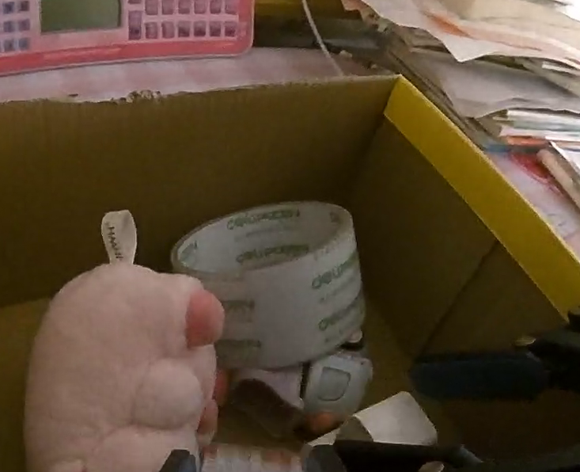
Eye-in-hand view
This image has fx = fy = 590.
**Can the camera see the cardboard box right now? Reply YES or NO.**
YES

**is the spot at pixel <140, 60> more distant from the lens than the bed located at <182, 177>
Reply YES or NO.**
I don't see any bed in this image.

